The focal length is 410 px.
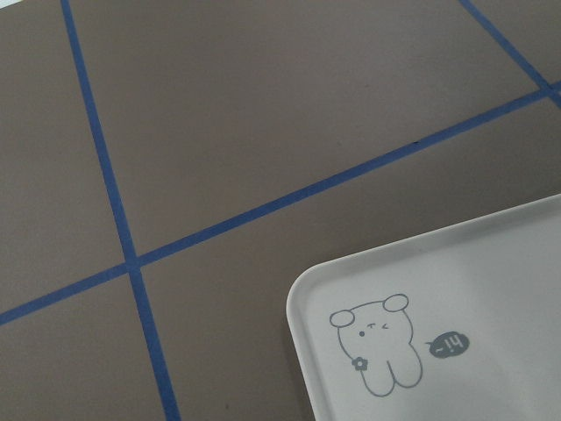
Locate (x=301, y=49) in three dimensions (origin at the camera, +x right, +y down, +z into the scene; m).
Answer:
(0.021, -0.174, 0.433)

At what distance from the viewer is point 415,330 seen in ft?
0.988

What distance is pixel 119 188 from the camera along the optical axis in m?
0.384

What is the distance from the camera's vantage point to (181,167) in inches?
15.21

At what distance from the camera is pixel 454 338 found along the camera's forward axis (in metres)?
0.296

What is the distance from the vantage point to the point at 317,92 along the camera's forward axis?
0.407 meters

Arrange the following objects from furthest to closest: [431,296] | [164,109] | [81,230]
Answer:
[164,109], [81,230], [431,296]

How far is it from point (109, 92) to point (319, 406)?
37.0 centimetres

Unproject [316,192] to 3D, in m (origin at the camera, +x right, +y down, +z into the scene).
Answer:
(0.032, -0.018, 0.360)

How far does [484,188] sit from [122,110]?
35.7cm

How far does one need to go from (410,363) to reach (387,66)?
28.2 centimetres

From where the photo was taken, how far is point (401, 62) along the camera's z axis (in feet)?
1.348

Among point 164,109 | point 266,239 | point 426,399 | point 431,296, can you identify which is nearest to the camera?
point 426,399

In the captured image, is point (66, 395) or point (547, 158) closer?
point (66, 395)

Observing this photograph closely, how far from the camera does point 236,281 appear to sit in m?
0.334

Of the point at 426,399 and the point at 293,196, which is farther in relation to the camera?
the point at 293,196

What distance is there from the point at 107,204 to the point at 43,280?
84 mm

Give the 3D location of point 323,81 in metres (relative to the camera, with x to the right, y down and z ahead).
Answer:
(0.043, -0.133, 0.412)

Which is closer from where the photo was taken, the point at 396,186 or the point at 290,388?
the point at 290,388

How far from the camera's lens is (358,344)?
0.988 feet

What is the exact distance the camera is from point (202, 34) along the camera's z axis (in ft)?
1.503

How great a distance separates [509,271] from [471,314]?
4.7 cm

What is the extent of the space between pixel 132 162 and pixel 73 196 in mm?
63
